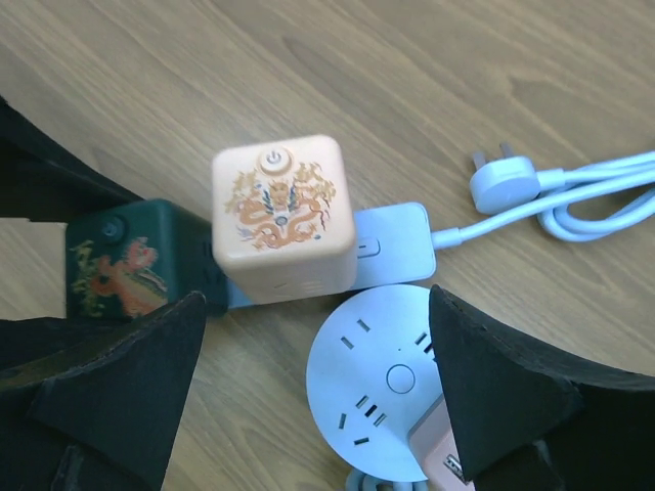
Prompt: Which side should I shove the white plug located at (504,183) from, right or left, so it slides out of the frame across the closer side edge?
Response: left

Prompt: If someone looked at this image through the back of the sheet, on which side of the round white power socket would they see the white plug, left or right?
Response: left

